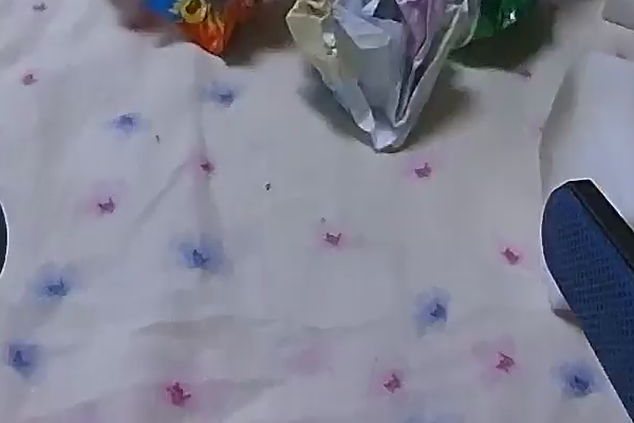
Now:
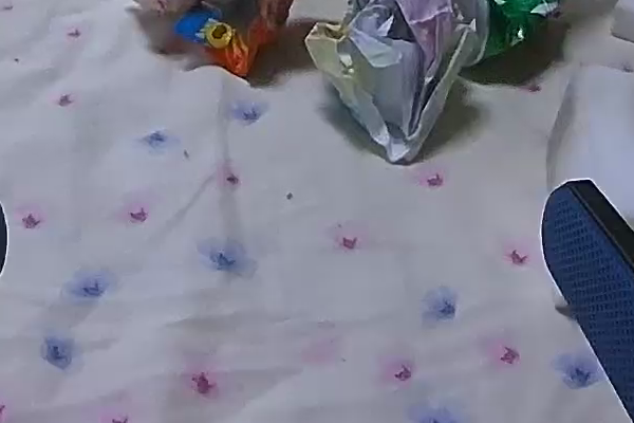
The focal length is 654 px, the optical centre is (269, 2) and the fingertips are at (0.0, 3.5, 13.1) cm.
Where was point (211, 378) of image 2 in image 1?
[188, 388]
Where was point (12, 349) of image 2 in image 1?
out of view
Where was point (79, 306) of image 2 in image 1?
[43, 306]
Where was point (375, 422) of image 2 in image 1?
out of view
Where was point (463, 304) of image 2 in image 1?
[456, 306]
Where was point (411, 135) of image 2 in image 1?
[398, 122]
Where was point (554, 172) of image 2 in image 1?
[550, 165]
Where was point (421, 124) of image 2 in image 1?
[408, 110]
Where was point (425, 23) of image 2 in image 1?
[416, 3]
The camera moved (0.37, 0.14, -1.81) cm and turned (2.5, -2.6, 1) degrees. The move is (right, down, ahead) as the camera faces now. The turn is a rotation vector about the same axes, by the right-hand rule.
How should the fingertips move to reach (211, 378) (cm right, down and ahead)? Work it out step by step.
Match in image 1: (188, 388)
Lens distortion: significant, but it mostly cancels in the depth
Without the rotation = (188, 388) rotated by (-2.5, 2.6, -1) degrees = (223, 427)
Parallax in y = 427 − 378 = 49 px
Pixels from centre = 427 − 2 = 425 px
Depth = (focal length × move down − pixels from centre × move ahead) ÷ parallax = (654 × 0.14 − 425 × (-1.81)) ÷ 49 = (91.56 − (-769.25)) ÷ 49 = 860.81 ÷ 49 = 17.6 cm
Right of the camera ≈ -1.8 cm
Down from the camera ≈ 11.5 cm
From the fingertips = (right, down, depth) − fingertips = (-1.8, 11.5, 17.6) − (0.0, 3.5, 13.1) = (-1.8, 8.0, 4.5) cm
Is that point where the fingertips would close? no
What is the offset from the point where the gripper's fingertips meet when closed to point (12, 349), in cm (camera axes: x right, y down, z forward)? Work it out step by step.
Match in image 1: out of view, so can't triangulate
Depth by eye ≈ 17.0 cm
Right of the camera ≈ -7.9 cm
Down from the camera ≈ 10.7 cm
From the fingertips = (right, down, depth) − fingertips = (-7.9, 10.7, 17.0) − (0.0, 3.5, 13.1) = (-7.9, 7.2, 3.9) cm
Is that point where the fingertips would close? no
